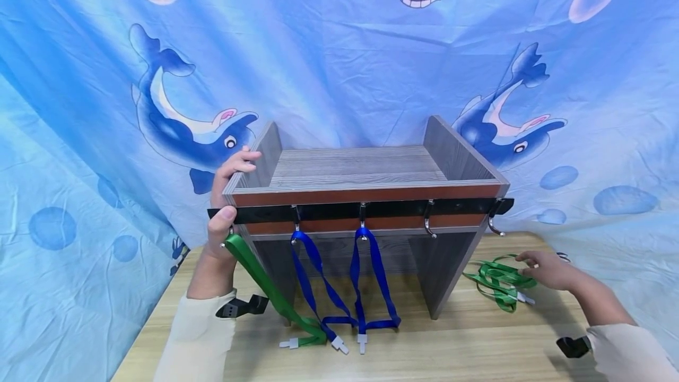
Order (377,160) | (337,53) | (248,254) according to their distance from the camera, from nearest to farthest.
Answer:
(248,254) < (337,53) < (377,160)

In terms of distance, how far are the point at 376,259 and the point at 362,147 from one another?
0.289 meters

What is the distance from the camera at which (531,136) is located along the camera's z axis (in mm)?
514

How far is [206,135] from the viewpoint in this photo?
473mm

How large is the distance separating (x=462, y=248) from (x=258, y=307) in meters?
0.321

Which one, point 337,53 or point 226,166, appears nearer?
point 226,166

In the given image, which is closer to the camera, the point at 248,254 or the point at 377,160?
the point at 248,254

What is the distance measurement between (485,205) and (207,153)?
0.501 metres

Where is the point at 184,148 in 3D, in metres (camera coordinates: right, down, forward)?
(-0.317, -0.093, 0.485)

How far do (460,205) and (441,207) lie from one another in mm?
24

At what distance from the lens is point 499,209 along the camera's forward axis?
296mm

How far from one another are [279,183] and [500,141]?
1.518ft

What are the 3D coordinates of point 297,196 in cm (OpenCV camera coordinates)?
(-5.4, 0.7, 27.8)

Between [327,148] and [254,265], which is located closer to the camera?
[254,265]

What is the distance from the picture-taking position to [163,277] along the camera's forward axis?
59.6 cm

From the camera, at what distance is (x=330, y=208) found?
0.298m

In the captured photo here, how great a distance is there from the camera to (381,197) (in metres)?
0.278

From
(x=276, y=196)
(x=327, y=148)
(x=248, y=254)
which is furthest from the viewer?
(x=327, y=148)

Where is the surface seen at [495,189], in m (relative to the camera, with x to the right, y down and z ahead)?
(0.172, -0.001, 0.282)

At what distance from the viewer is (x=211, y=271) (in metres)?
0.320

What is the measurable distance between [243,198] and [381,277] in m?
0.223

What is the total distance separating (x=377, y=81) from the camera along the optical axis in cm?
42.3

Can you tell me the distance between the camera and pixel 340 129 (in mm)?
514
